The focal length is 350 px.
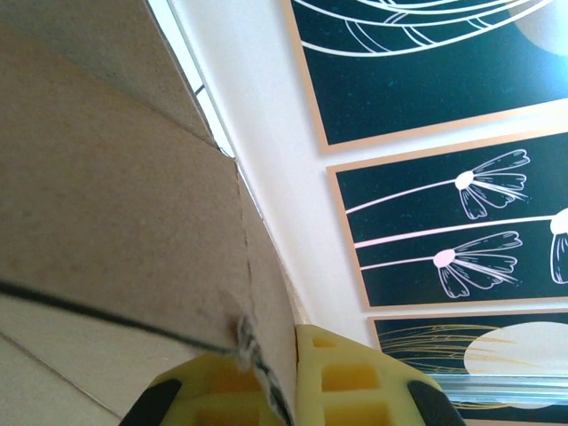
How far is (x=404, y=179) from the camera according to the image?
480 millimetres

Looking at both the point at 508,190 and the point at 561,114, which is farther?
the point at 508,190

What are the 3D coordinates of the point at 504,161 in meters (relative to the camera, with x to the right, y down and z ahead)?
(0.280, -0.068, 0.439)

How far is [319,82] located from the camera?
41.6 centimetres

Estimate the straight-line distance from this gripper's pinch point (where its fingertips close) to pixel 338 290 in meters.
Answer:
0.575

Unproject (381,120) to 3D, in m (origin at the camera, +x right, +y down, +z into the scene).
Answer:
(0.122, -0.117, 0.432)

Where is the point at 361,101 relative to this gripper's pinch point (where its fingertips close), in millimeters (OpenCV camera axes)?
(94, -171, 328)

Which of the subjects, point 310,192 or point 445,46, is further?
point 310,192

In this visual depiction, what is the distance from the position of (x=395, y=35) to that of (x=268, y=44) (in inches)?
5.46

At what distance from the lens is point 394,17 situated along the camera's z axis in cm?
36.1

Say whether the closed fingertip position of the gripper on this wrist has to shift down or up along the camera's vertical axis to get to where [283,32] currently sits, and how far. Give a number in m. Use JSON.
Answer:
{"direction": "up", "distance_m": 0.236}

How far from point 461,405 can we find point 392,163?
60.1 centimetres

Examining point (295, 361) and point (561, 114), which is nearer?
point (295, 361)

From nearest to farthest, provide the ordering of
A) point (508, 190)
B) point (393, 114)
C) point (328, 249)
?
point (393, 114) < point (508, 190) < point (328, 249)

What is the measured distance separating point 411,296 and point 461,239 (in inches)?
6.08

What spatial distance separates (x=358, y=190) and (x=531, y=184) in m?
0.220

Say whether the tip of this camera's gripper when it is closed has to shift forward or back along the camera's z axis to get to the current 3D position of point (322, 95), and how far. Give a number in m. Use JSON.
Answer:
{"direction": "forward", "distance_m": 0.331}

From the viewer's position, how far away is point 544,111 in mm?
394

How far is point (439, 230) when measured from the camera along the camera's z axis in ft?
1.719

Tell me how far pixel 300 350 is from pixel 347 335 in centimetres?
71.1

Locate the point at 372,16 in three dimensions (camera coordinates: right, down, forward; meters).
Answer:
(0.094, -0.207, 0.363)

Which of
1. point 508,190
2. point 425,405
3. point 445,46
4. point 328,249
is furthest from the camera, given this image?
point 328,249

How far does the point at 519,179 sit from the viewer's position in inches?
17.77

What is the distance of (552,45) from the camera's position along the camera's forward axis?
353 mm

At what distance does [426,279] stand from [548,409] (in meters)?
0.415

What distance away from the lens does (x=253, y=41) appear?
0.397m

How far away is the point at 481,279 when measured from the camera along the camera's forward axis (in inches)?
22.57
